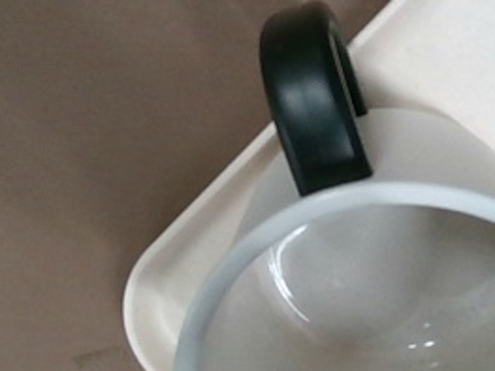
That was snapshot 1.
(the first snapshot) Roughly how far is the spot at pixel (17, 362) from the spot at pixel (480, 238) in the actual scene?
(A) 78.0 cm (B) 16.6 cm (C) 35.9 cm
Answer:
(B)
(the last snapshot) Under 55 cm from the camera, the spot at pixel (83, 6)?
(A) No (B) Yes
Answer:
(B)
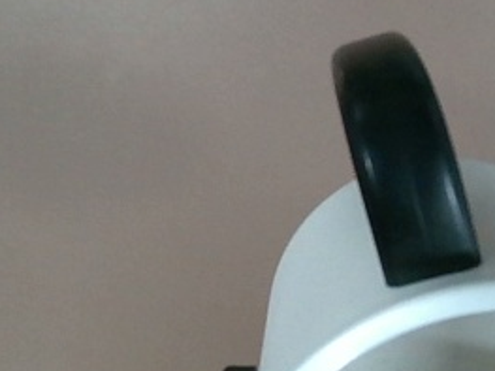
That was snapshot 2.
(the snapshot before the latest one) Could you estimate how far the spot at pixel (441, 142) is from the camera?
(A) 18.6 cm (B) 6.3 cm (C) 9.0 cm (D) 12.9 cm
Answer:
(A)
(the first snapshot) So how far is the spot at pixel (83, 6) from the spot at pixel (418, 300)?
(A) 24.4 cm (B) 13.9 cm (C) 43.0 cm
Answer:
(B)
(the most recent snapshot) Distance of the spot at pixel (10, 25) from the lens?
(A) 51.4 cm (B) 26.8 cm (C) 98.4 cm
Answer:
(A)
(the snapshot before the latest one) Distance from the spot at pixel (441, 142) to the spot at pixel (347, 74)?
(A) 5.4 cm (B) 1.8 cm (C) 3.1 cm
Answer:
(C)
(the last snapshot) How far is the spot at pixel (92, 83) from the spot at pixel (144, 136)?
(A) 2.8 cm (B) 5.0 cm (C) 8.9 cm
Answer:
(B)
